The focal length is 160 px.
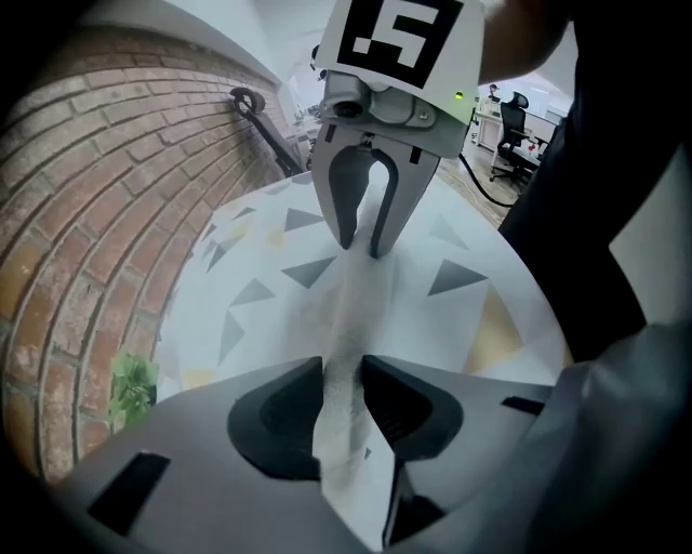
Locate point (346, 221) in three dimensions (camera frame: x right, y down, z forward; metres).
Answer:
(0.004, -0.055, 0.153)

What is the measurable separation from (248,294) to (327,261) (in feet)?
0.395

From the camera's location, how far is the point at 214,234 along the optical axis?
13.25 inches

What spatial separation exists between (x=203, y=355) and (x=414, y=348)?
258 mm

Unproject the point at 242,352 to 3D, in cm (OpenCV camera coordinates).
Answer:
(-11.7, 8.7, 16.3)

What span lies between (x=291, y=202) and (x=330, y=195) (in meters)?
0.231

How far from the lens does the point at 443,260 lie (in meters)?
0.178

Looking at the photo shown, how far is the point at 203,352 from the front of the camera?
0.170 metres

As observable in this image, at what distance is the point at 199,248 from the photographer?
1.046ft

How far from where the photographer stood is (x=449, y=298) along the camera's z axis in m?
0.153

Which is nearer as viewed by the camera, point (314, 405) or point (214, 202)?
point (314, 405)

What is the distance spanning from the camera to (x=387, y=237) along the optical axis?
0.135m

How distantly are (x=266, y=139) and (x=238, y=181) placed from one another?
240 mm

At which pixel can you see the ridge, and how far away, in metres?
(353, 314), 0.127 metres

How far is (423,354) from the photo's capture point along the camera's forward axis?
130mm

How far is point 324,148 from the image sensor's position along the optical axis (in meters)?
0.113

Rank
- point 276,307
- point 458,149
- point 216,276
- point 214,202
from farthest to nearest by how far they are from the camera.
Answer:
point 214,202, point 216,276, point 276,307, point 458,149

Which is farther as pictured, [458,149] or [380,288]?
[380,288]
